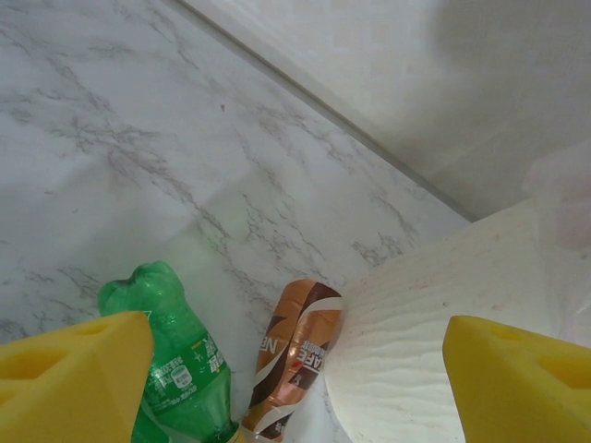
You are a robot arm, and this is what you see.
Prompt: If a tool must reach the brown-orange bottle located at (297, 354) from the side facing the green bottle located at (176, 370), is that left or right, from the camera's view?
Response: left

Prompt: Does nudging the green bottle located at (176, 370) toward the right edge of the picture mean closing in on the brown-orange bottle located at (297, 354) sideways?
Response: yes

